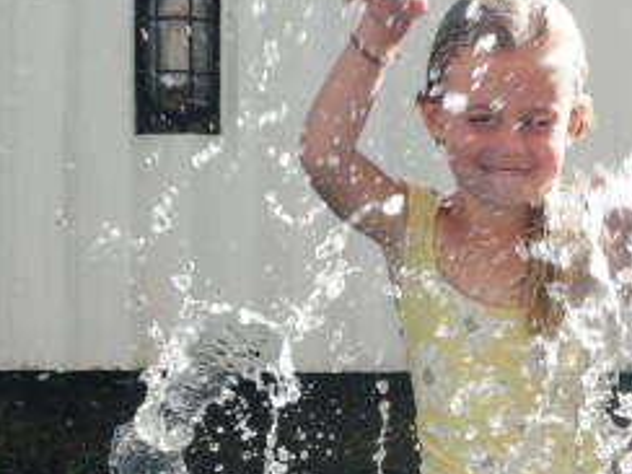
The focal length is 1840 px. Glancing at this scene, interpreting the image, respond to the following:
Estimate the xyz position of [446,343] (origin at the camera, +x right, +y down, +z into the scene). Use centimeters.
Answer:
(31, 25, 433)

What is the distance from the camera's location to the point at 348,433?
6.87 meters

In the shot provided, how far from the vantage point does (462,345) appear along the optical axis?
14.2 ft

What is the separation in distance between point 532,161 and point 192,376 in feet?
10.2

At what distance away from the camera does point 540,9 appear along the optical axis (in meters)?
4.27

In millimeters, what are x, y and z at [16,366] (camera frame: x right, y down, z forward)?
(-1091, 476, 6852)

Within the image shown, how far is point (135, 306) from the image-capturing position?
6.83 m

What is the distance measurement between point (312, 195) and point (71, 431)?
1.27 meters

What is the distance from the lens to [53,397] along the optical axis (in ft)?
23.0

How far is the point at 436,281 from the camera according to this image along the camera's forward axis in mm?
4368

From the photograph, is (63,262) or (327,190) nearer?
(327,190)

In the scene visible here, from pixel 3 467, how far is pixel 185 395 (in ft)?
2.59

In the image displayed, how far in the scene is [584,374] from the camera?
4.36 metres

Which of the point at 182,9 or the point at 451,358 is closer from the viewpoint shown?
the point at 451,358

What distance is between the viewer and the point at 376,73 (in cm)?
428

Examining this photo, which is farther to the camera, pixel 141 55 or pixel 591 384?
pixel 141 55

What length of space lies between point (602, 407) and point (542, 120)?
2.65 ft

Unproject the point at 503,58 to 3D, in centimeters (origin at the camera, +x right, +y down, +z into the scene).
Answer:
(42, -40, 417)

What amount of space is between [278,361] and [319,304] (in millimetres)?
446

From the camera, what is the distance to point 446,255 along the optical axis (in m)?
4.40

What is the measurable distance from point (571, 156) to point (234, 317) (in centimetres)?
137
